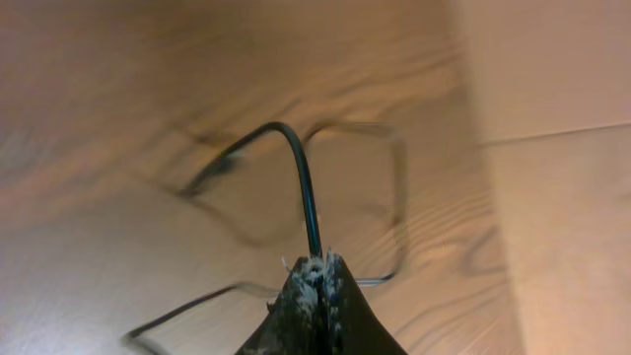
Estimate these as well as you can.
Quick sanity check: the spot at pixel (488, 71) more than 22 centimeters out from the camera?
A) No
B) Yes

B) Yes

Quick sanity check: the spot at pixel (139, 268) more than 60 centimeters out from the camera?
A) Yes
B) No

B) No

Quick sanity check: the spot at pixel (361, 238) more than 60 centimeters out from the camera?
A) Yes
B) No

B) No

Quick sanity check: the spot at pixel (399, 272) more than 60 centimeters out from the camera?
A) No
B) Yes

A) No

